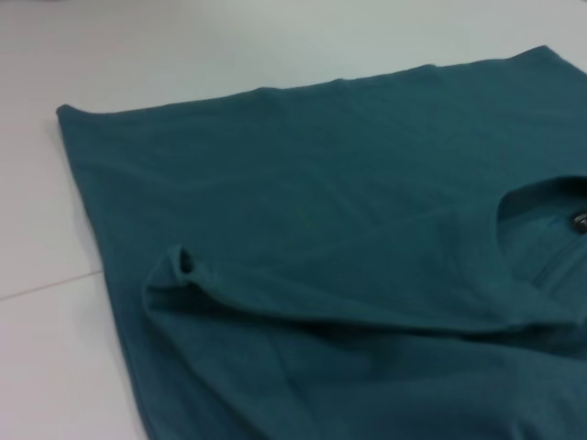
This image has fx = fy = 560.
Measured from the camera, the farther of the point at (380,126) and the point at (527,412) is the point at (380,126).
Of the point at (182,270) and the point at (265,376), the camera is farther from the point at (182,270).
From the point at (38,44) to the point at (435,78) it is 17.0 in.
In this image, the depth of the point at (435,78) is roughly 22.9 in.
